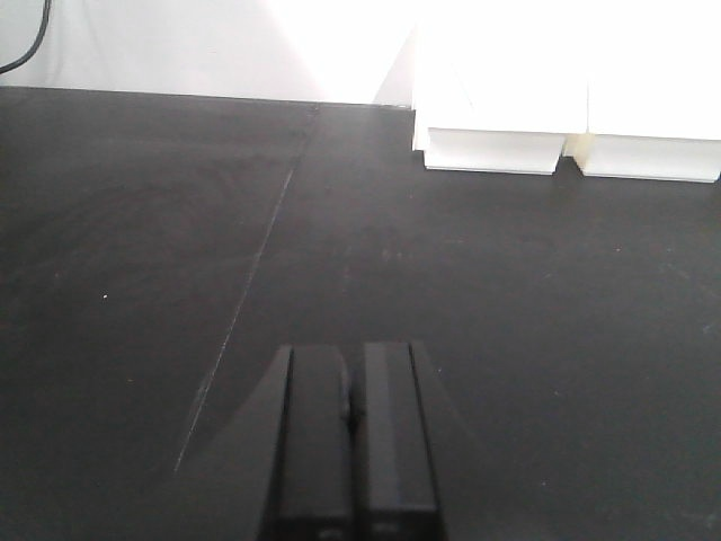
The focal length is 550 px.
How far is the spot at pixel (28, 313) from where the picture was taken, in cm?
36.8 cm
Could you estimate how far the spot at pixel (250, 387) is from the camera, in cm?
31.8 cm
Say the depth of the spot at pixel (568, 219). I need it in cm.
48.9 cm
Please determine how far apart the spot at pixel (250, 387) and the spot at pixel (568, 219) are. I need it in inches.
12.5 in
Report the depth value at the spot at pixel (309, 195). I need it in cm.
52.0 cm
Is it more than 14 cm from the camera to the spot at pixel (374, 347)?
No
